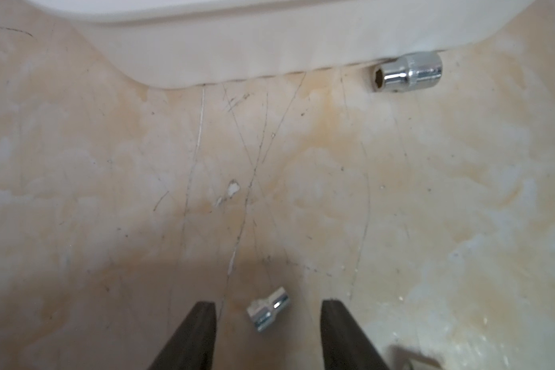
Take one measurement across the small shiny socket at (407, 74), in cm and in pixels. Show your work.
Actual span: about 1.7 cm
Edge pixels: (405, 55), (410, 90)
Apparent span = sqrt((410 - 405)^2 + (90 - 55)^2) = 35 px
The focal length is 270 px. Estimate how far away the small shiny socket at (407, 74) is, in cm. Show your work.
Distance = focal length * actual span / apparent span = 270 * 1.7 / 35 = 13.1 cm
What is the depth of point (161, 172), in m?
0.135
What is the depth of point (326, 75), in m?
0.148
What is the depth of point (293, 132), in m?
0.140
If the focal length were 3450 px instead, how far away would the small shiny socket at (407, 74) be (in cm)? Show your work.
Distance = focal length * actual span / apparent span = 3450 * 1.7 / 35 = 167.6 cm
